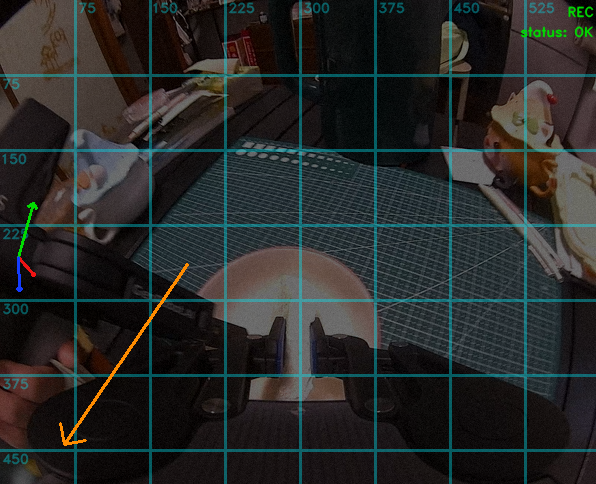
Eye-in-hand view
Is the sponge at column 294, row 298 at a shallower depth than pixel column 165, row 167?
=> yes
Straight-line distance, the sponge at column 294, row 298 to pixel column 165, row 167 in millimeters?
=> 351 mm
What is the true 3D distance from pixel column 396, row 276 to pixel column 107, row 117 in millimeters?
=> 1878 mm
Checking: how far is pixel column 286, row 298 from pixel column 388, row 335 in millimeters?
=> 100 mm
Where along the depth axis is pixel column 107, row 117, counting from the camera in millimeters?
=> 1252 mm
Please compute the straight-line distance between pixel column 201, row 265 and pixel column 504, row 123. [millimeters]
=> 381 mm
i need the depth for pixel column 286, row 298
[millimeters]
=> 149 mm
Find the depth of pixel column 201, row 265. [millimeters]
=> 263 mm
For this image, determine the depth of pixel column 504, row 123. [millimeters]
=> 229 mm
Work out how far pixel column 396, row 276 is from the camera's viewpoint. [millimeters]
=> 228 mm
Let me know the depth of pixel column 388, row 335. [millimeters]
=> 202 mm
